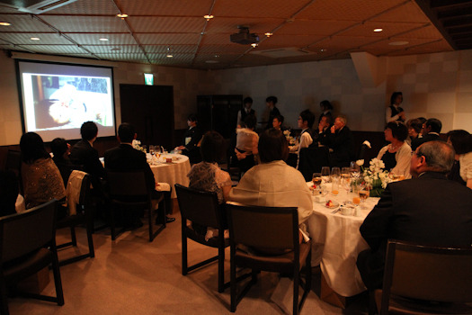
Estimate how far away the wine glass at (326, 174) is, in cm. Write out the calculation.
Opposite edges: (325, 166), (325, 183)
Real size ≈ 16.2 cm
Apparent size = 183 − 166 = 17 px
Focal length ≈ 330 px
Depth = focal length × real size ÷ apparent size = 330 × 16.2 ÷ 17 = 314.5 cm
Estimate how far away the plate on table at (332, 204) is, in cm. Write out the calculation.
Opposite edges: (325, 204), (339, 204)
Real size ≈ 11.3 cm
Apparent size = 339 − 325 = 14 px
Depth = focal length × real size ÷ apparent size = 330 × 11.3 ÷ 14 = 266.4 cm
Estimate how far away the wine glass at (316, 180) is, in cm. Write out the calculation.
Opposite edges: (316, 172), (316, 187)
Real size ≈ 12.9 cm
Apparent size = 187 − 172 = 15 px
Depth = focal length × real size ÷ apparent size = 330 × 12.9 ÷ 15 = 283.8 cm
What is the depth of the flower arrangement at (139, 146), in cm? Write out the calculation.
Opposite edges: (132, 143), (146, 149)
Real size ≈ 23.2 cm
Apparent size = √((146 − 132)² + (149 − 143)²) = 15 px
Depth = focal length × real size ÷ apparent size = 330 × 23.2 ÷ 15 = 510.4 cm
